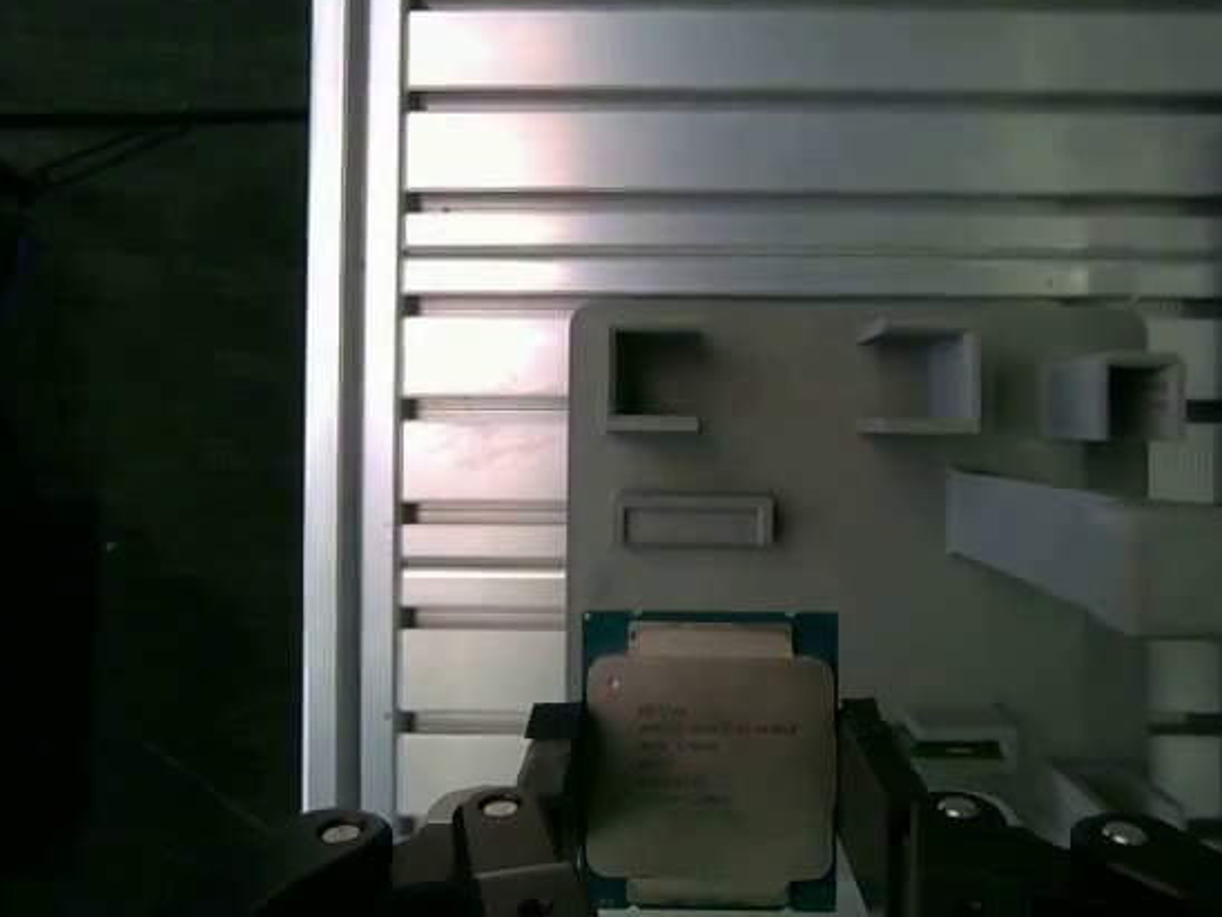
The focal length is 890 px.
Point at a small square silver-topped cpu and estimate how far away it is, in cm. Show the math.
Pixel: (712, 795)
Edge pixels: (596, 779), (835, 779)
Apparent span = 835 - 596 = 239 px
Physical span: about 4.1 cm
Distance = focal length * physical span / apparent span = 890 * 4.1 / 239 = 15.3 cm
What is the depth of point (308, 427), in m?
0.340
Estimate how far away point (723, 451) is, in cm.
33.1
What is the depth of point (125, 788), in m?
1.170
